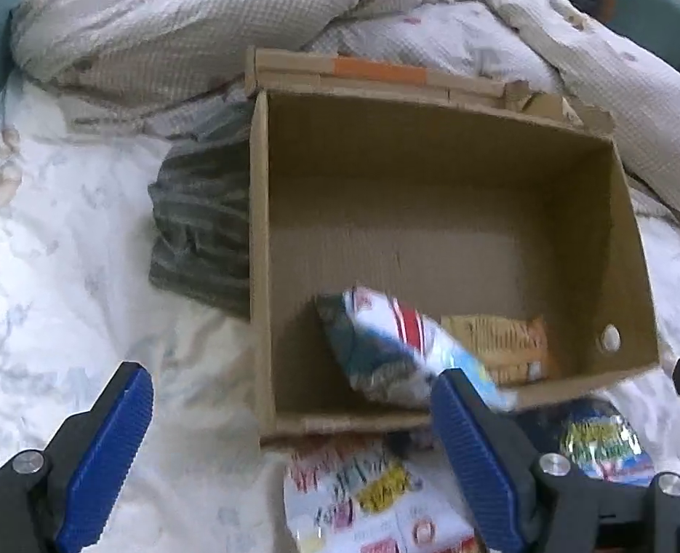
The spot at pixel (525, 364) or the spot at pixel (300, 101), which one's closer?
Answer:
The spot at pixel (300, 101)
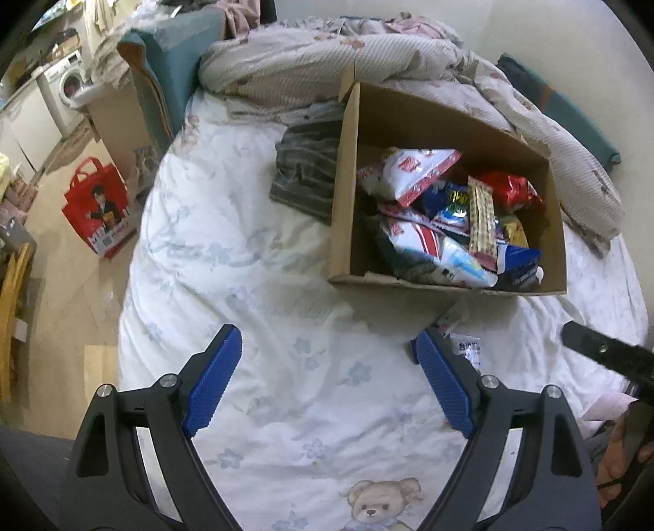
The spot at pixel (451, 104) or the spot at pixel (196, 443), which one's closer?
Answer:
The spot at pixel (196, 443)
